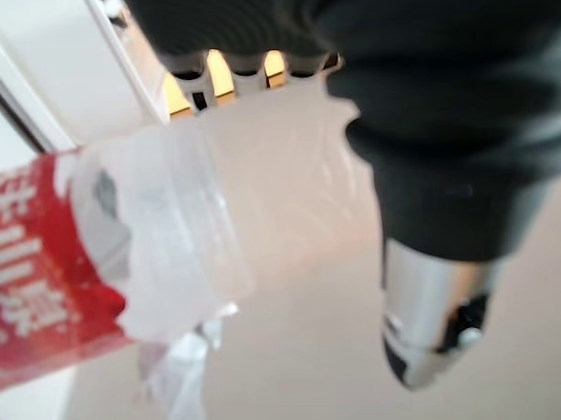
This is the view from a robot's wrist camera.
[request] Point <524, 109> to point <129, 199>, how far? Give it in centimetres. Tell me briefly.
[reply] Taking depth into account, point <524, 109> and point <129, 199> are 9.5 cm apart.
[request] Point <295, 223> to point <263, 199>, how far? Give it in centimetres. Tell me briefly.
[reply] Taking depth into account, point <295, 223> and point <263, 199> are 1.4 cm apart.
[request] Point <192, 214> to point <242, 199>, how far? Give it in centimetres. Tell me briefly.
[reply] Taking depth into account, point <192, 214> and point <242, 199> are 1.6 cm apart.
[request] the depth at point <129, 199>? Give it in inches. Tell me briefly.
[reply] The depth of point <129, 199> is 3.4 in.
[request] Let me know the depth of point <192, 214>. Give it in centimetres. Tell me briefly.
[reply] The distance from the camera to point <192, 214> is 8.7 cm.
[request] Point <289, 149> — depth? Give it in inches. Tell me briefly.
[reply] The distance between the lens and point <289, 149> is 4.0 in.
